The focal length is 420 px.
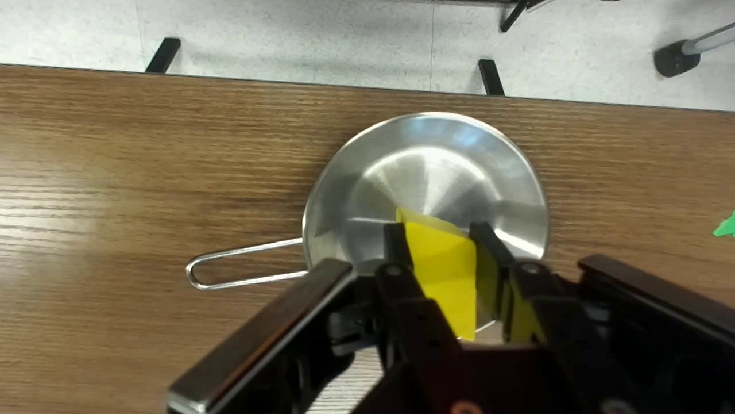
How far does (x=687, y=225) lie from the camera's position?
0.260 m

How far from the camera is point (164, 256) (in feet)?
0.845

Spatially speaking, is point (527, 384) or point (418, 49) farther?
point (418, 49)

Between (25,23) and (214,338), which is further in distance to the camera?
(25,23)

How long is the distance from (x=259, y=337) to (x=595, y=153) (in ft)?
0.747

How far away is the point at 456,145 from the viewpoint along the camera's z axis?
0.230 m

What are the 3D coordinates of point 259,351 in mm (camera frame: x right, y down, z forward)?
(-24, 32, 93)

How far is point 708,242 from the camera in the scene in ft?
0.865

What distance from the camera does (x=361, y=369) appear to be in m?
0.277

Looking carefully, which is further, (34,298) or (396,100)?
(34,298)

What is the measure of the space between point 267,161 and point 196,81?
5.7 cm

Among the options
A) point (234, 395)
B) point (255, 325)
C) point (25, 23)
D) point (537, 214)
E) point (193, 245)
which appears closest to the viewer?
point (234, 395)

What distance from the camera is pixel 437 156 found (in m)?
0.234

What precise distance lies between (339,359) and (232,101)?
0.550 feet

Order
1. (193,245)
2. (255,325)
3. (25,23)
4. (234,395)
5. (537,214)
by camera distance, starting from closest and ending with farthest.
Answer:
(234,395) < (255,325) < (537,214) < (193,245) < (25,23)

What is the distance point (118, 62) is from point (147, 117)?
79.2 centimetres

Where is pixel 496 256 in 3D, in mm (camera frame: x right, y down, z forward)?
(44, 17, 141)

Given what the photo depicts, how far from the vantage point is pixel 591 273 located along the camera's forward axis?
0.122 metres

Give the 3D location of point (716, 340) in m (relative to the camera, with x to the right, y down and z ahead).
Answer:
(0.079, 0.030, 0.095)

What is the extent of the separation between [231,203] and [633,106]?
0.787ft

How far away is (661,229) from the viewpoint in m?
0.261

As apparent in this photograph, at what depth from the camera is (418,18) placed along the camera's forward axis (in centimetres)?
88.5

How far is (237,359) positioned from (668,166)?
26.8 cm
